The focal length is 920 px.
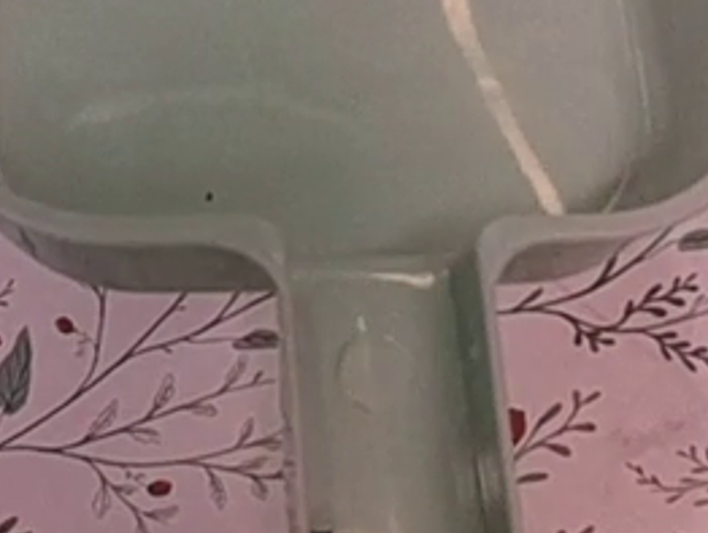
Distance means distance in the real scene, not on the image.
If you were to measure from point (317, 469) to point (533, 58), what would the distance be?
3.50 inches

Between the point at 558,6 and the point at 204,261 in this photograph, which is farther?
the point at 558,6

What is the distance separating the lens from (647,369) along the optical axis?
289 mm

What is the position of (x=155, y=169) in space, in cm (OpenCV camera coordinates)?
(-3.3, -1.6, 14.8)

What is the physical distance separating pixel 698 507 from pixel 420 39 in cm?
18.6

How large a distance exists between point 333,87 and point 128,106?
35mm

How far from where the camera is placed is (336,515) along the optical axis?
0.111 meters

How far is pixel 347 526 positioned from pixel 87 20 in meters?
0.097

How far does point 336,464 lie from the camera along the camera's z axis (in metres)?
0.112

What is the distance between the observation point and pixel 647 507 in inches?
10.72

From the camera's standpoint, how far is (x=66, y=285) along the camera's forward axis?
332mm

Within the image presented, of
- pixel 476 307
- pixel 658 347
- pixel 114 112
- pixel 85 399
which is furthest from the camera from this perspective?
pixel 85 399

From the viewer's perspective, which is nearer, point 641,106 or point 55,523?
point 641,106

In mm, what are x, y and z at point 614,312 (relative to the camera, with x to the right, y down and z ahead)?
(86, 17, 298)

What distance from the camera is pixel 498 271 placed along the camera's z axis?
0.114 meters

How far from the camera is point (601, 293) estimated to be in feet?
0.987

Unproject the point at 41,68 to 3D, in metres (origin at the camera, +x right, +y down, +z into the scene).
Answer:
(-0.053, -0.033, 0.149)

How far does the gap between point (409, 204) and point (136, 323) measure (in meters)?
0.193

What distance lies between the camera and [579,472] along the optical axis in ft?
0.919

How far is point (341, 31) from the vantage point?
159mm

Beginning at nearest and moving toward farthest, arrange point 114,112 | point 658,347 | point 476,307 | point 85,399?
point 476,307, point 114,112, point 658,347, point 85,399

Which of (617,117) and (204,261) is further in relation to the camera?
(617,117)

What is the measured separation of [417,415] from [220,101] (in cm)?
6.7
